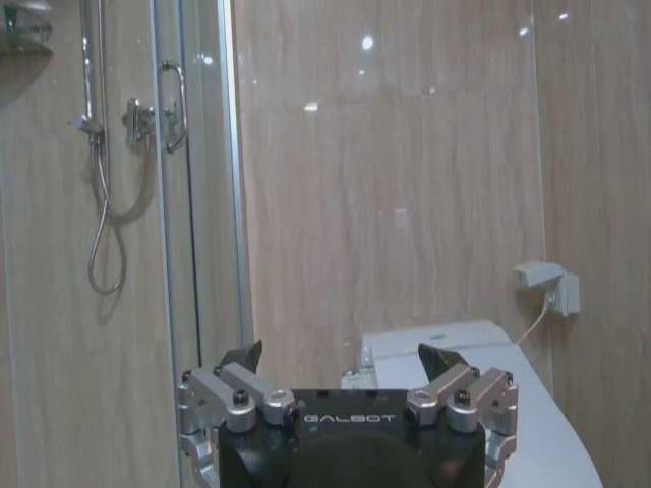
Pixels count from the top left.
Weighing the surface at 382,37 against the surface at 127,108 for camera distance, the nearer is the surface at 127,108.
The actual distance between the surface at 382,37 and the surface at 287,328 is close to 72.9 centimeters.
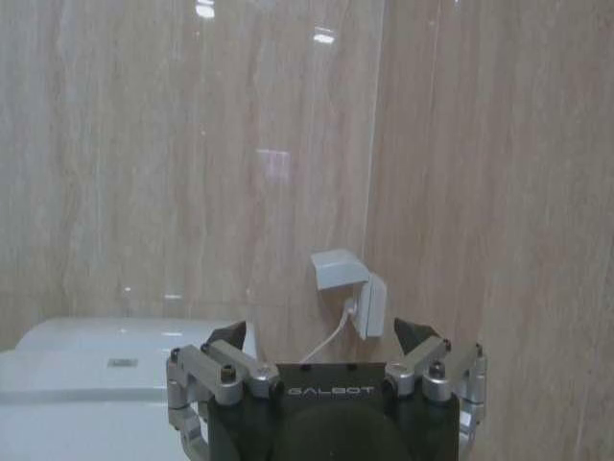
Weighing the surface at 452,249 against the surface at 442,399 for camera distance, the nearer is the surface at 442,399.
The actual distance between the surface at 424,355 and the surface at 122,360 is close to 39.9 centimeters.
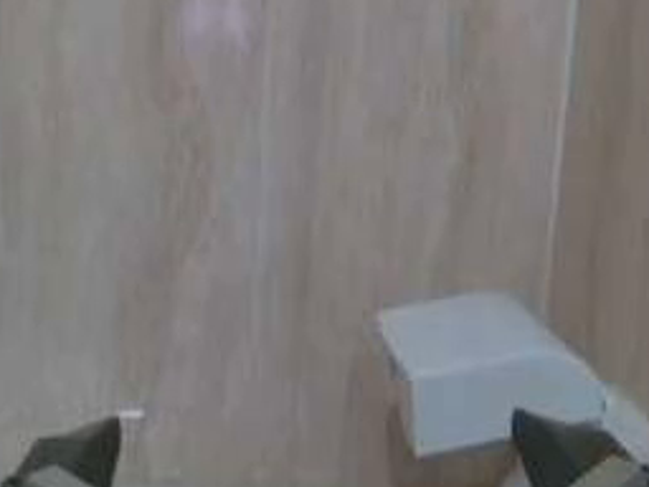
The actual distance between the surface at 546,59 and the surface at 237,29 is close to 18.1 centimeters.
